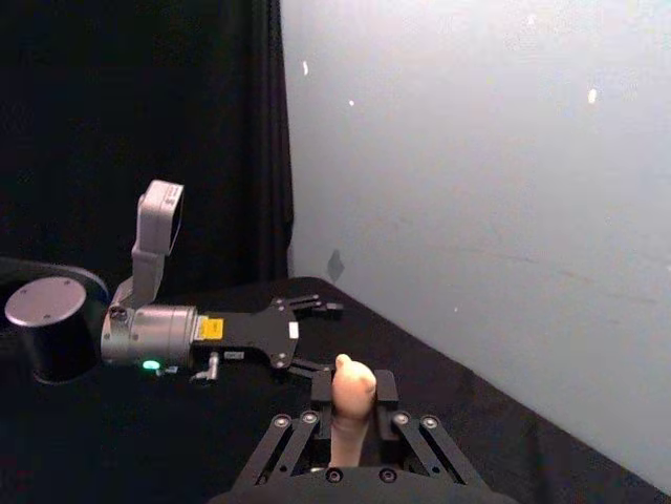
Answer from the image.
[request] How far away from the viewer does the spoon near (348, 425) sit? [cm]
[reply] 15.2
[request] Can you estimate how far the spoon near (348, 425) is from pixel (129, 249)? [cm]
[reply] 87.4
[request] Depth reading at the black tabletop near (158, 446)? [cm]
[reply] 42.2
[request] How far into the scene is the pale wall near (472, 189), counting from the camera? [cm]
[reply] 54.2
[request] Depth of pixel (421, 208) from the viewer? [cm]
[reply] 62.8
